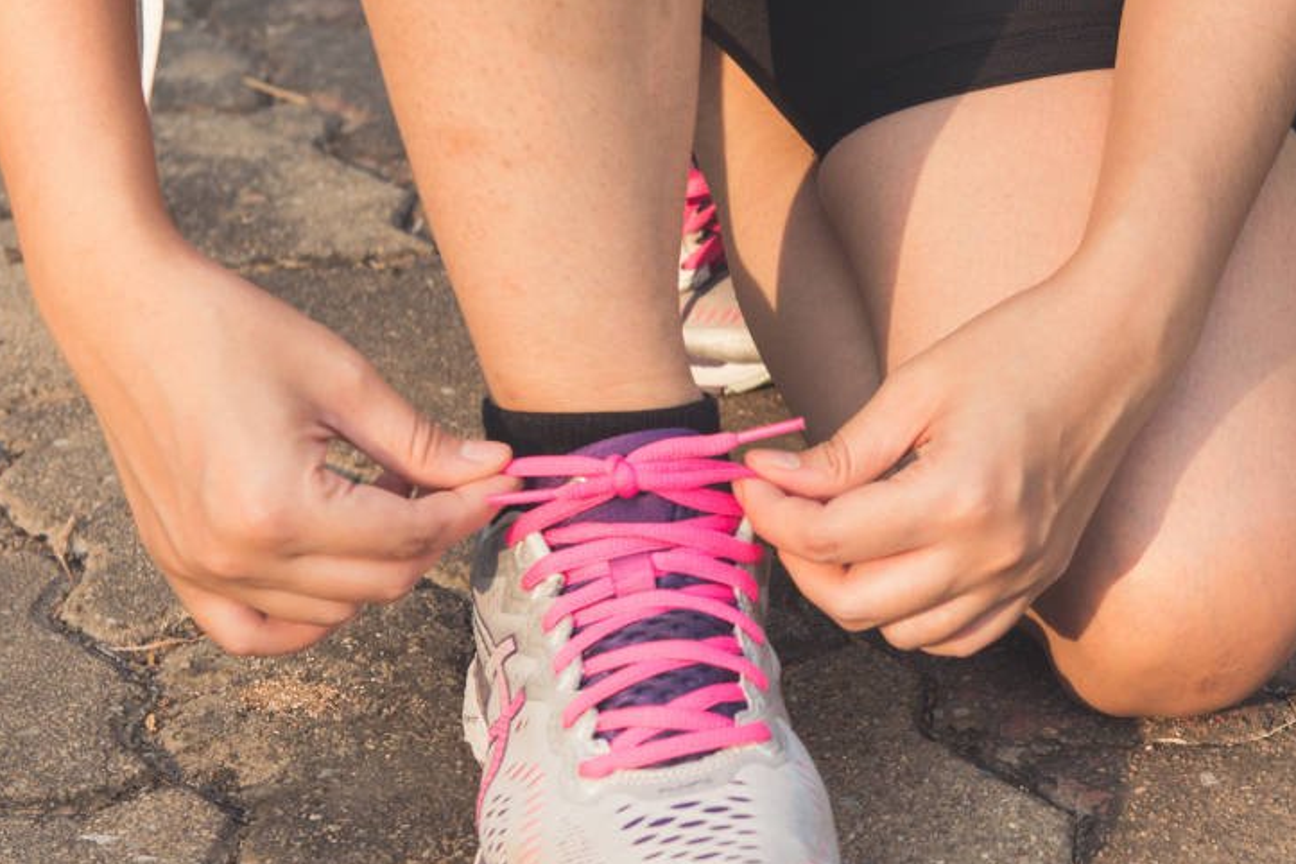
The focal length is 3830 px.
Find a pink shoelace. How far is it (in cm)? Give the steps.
Position in the image: (637, 592)
Edges: (633, 449), (671, 760)
Apparent span = sqrt((671 - 633)^2 + (760 - 449)^2) = 313 px
True span: about 8.7 cm
Depth = focal length * true span / apparent span = 3830 * 8.7 / 313 = 106.5 cm
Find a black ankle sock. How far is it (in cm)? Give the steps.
Position in the image: (592, 427)
Edges: (486, 436), (719, 416)
Apparent span = sqrt((719 - 486)^2 + (436 - 416)^2) = 234 px
True span: about 6.5 cm
Depth = focal length * true span / apparent span = 3830 * 6.5 / 234 = 106.4 cm
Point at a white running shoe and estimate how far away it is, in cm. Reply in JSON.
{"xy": [642, 753], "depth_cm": 103.3}
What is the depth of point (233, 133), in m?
1.630
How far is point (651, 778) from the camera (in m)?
1.032
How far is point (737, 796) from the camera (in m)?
1.028
